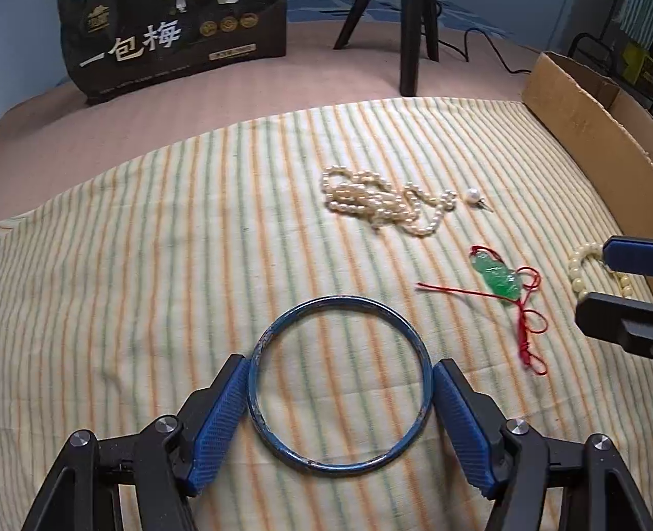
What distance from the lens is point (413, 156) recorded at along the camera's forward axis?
18.3cm

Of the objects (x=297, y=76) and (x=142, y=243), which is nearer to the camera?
(x=142, y=243)

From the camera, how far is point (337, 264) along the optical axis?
141 mm

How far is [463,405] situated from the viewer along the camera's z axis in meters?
0.08

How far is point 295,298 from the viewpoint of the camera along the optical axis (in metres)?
0.13

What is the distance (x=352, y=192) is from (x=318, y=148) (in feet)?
0.15

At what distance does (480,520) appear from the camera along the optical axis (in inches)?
3.23

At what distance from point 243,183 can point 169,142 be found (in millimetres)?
83

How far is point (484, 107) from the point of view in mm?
231

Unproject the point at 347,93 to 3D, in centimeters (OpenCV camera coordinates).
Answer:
(1.6, -13.9, 23.1)

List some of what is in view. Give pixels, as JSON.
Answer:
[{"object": "blue bangle", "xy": [340, 385]}]

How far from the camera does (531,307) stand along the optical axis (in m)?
0.13

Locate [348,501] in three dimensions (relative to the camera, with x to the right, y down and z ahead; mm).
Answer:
(7, 84, 90)

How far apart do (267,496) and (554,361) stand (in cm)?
13.7

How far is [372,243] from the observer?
0.485 feet

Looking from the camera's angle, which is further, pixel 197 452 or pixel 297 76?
pixel 297 76

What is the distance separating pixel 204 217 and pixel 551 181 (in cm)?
22.9

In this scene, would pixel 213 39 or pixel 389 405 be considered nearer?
pixel 389 405
